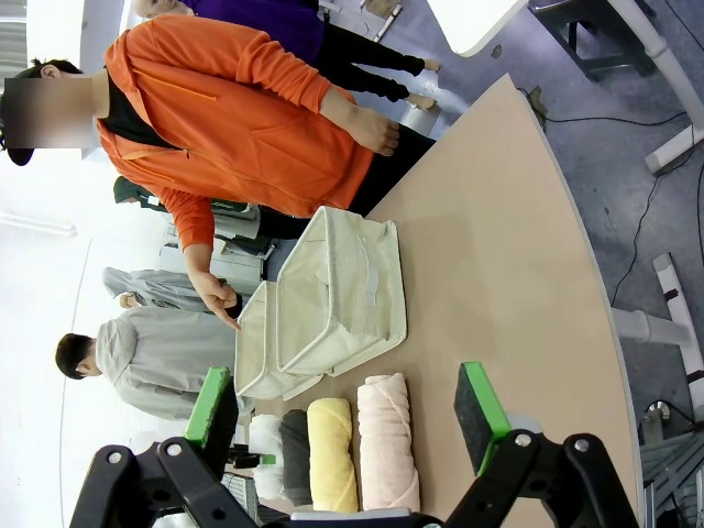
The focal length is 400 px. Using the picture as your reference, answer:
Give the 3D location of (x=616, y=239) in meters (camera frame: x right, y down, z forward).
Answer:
(0.860, -0.106, 1.102)

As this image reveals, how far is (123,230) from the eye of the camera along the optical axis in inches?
196.78

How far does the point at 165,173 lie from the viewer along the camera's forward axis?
0.812 metres

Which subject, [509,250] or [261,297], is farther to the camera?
[261,297]

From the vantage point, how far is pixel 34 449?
10.925 ft

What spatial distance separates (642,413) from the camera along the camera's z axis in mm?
920

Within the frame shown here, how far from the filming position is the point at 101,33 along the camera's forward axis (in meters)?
2.563

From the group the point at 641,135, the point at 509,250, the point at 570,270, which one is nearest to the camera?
the point at 570,270

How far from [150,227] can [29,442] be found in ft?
11.084

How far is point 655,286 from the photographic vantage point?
0.958 metres

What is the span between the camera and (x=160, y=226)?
5.037m

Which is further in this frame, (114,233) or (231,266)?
(114,233)

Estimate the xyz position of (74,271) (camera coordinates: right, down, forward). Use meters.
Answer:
(-3.818, -0.009, 4.537)

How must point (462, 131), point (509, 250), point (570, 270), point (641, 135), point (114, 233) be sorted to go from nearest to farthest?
point (570, 270), point (509, 250), point (462, 131), point (641, 135), point (114, 233)

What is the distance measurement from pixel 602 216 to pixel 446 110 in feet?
3.746

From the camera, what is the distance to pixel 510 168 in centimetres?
45.8

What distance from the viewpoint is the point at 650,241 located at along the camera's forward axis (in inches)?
38.96

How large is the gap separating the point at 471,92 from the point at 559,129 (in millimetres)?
630

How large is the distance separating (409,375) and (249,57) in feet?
2.037

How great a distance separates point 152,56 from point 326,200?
1.646ft

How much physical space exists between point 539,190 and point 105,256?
585.6cm

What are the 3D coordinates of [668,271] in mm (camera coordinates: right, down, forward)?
(912, -2, 896)

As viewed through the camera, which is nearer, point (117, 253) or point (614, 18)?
point (614, 18)
